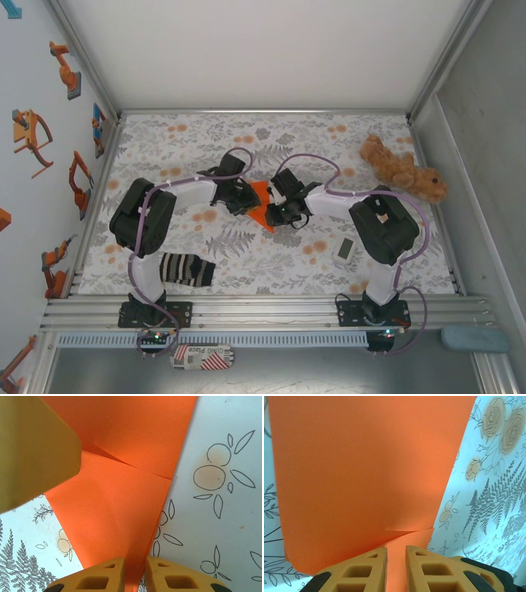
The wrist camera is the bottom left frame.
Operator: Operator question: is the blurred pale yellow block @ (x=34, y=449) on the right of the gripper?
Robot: No
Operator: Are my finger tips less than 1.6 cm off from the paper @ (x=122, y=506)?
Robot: No
